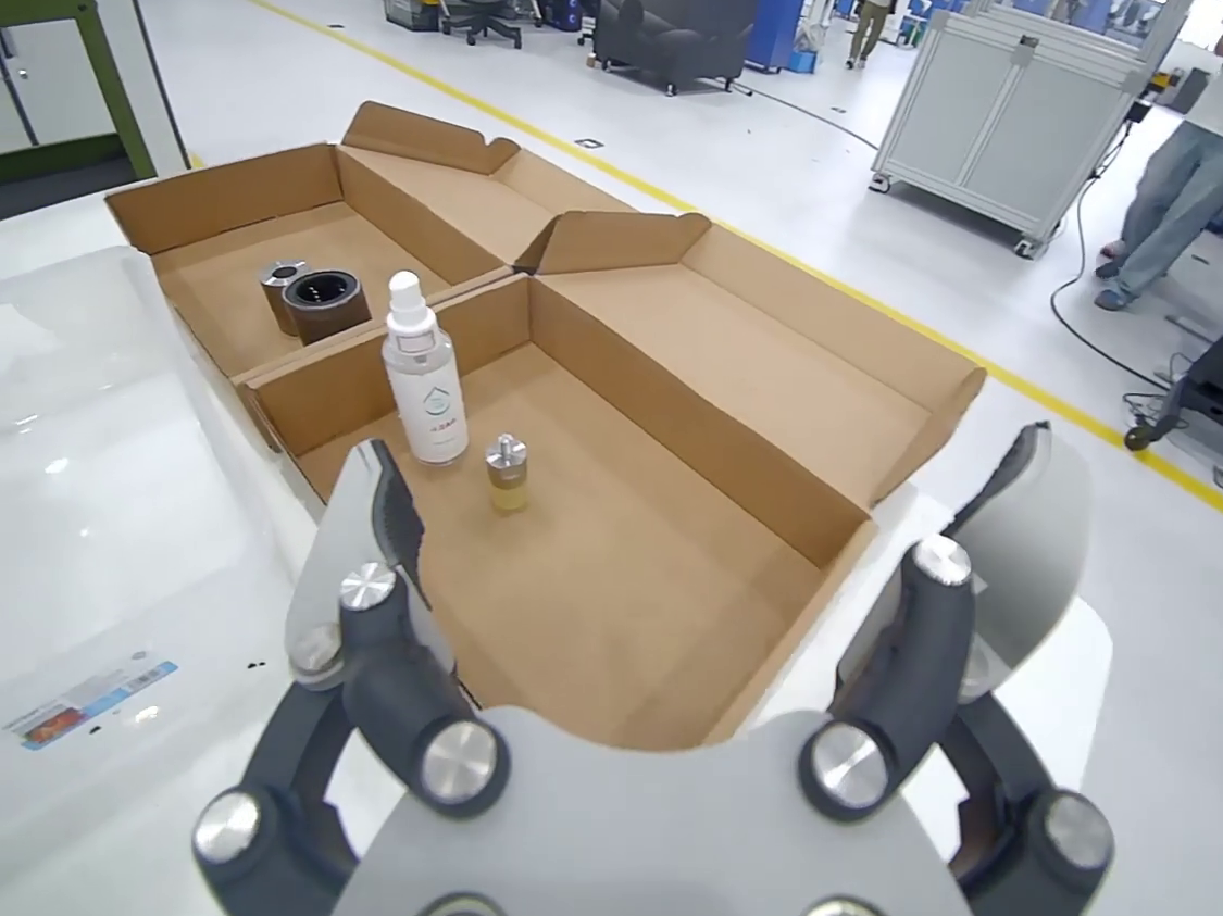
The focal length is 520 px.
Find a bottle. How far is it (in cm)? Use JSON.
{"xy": [417, 354], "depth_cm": 29.8}
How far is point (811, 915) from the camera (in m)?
0.045
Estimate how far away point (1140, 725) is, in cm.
85.3
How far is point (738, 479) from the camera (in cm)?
36.6
